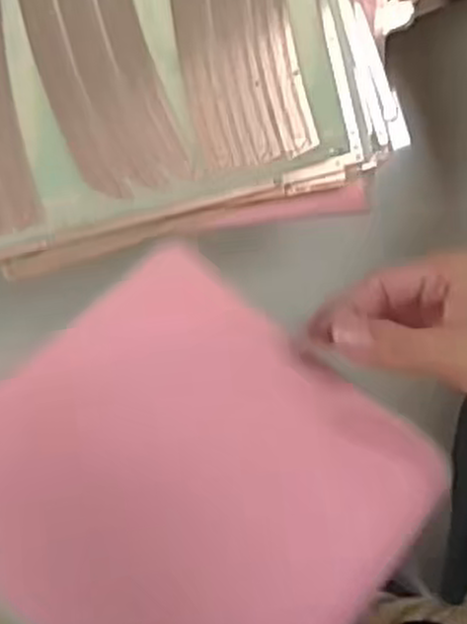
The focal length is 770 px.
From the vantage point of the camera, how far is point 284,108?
0.433 meters

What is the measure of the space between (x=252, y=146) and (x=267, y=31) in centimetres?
6.4

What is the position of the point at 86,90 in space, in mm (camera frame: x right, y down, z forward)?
(-85, -127, 439)

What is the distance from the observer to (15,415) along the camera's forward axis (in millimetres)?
380

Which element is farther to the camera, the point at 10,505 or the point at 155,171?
the point at 155,171

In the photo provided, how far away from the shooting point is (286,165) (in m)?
0.436

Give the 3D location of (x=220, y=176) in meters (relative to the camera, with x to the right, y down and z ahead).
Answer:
(-0.008, -0.077, 0.440)

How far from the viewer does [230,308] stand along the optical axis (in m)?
0.422

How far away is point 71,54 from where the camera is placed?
17.18 inches

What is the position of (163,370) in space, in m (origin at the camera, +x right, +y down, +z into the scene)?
(-0.038, 0.031, 0.414)

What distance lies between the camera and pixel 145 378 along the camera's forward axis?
16.21 inches

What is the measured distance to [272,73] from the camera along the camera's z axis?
1.415 ft

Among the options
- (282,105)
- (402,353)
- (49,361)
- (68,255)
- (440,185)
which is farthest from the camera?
(440,185)

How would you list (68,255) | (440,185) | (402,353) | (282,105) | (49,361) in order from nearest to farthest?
(402,353), (49,361), (282,105), (68,255), (440,185)

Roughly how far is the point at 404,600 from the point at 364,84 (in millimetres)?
362

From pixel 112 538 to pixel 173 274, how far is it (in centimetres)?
14.4

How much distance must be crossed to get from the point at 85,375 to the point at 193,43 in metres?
0.195

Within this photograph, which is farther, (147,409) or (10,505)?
(147,409)

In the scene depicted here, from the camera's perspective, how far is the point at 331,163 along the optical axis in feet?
1.446

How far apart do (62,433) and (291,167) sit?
193mm

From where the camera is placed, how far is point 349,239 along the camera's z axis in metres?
0.811

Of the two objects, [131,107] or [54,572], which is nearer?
[54,572]

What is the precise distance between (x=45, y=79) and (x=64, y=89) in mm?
12
